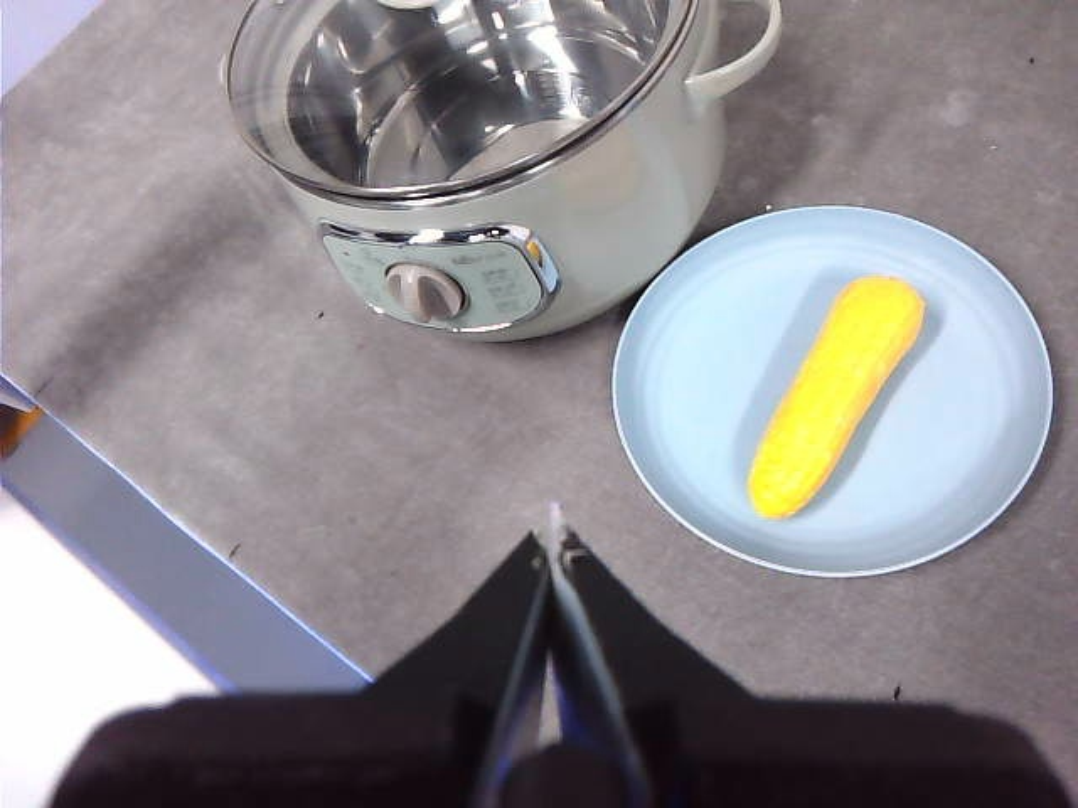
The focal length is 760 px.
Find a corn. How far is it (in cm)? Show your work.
Location: (873, 320)
Edge pixels: (755, 509), (900, 280)
Size in pixels = √((900 - 755)² + (509 - 280)²) = 271 px
Physical size ≈ 13.1 cm
Distance = focal length × physical size / size in pixels = 760 × 13.1 / 271 = 36.7 cm
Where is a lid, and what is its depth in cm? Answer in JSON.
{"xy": [364, 96], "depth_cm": 45.3}
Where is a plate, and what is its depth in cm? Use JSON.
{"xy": [949, 441], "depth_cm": 35.9}
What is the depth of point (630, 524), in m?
0.385
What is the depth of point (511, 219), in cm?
34.2
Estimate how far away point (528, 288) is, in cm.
37.0
